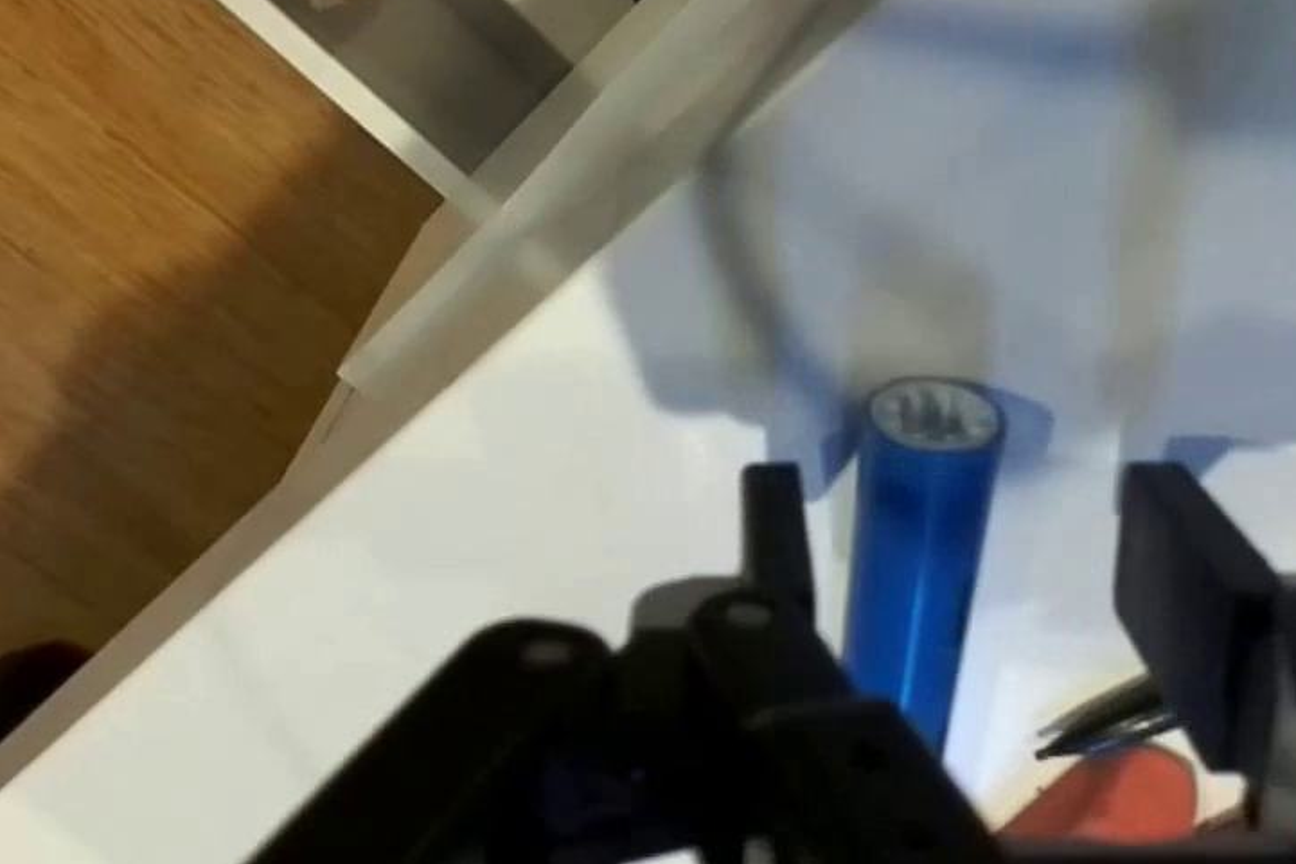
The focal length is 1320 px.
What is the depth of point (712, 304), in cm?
17.1
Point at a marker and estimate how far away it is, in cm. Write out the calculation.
Pixel: (917, 563)
Opposite edges: (853, 548), (978, 573)
Span in the image = √((978 - 853)² + (573 - 548)²) = 127 px
Actual span ≈ 1.7 cm
Depth = focal length × actual span / span in the image = 1320 × 1.7 / 127 = 17.7 cm
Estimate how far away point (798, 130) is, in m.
0.159
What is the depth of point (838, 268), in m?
0.167
